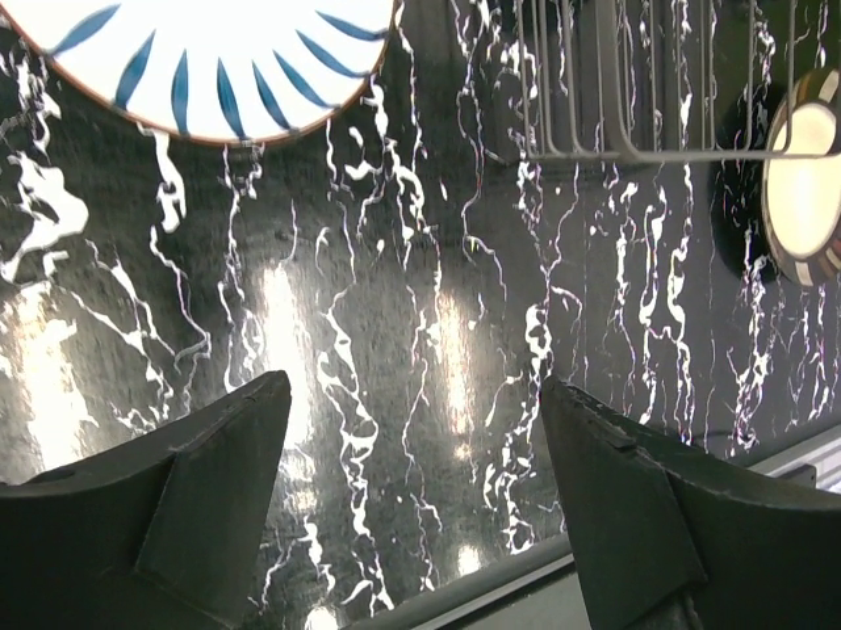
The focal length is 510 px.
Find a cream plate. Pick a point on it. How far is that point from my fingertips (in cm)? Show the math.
Where the fingertips would meet: pixel (415, 386), depth: about 14.9 cm
Cream plate: pixel (810, 177), depth: about 54.9 cm
Forward = object depth - fingertip depth = 54.9 - 14.9 = 40.0 cm
Right of the fingertips: about 42.2 cm
Down from the fingertips: about -17.3 cm
Distance = sqrt(forward^2 + right^2 + down^2) = sqrt(40.0^2 + 42.2^2 + (-17.3)^2) = 60.7 cm
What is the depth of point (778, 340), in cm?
57.7
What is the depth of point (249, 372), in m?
0.30
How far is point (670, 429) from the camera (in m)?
0.50
